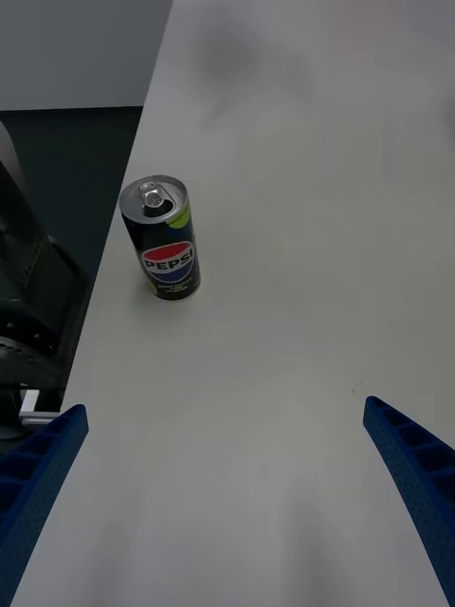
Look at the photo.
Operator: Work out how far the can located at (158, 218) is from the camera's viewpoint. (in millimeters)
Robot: approximately 266 millimeters
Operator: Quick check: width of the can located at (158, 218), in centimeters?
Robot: approximately 4.7 centimeters
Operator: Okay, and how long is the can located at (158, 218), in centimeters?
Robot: approximately 10.8 centimeters
